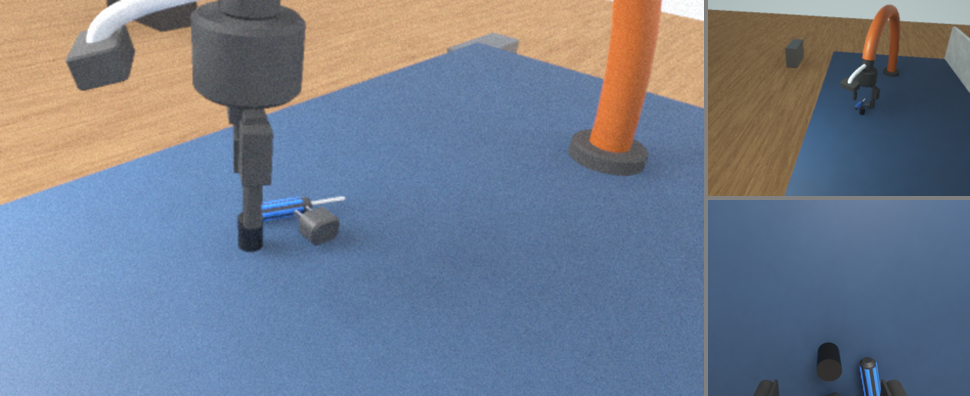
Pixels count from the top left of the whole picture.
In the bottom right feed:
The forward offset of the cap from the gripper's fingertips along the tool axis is 2.3 centimeters.
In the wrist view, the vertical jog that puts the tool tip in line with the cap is 0.4 centimeters up.
